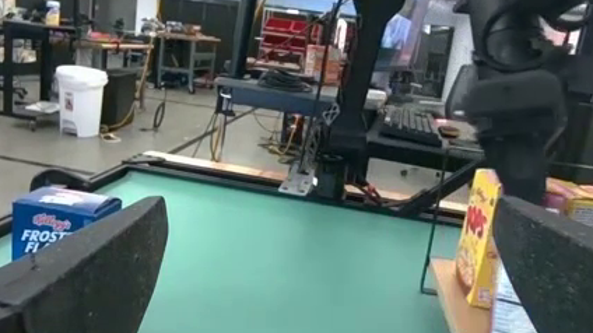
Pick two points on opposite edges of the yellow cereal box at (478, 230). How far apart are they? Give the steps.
Real size ≈ 13.3 cm
Opposite edges: (472, 303), (484, 169)
Apparent size = √((484 - 472)² + (303 - 169)²) = 135 px
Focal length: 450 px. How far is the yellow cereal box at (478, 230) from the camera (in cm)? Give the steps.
Depth = focal length × real size / apparent size = 450 × 13.3 / 135 = 44.3 cm
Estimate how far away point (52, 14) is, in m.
4.801
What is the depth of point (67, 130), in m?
4.689
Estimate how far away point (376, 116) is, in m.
1.330
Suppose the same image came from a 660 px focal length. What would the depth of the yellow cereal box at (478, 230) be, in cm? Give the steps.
Depth = focal length × real size / apparent size = 660 × 13.3 / 135 = 65.0 cm
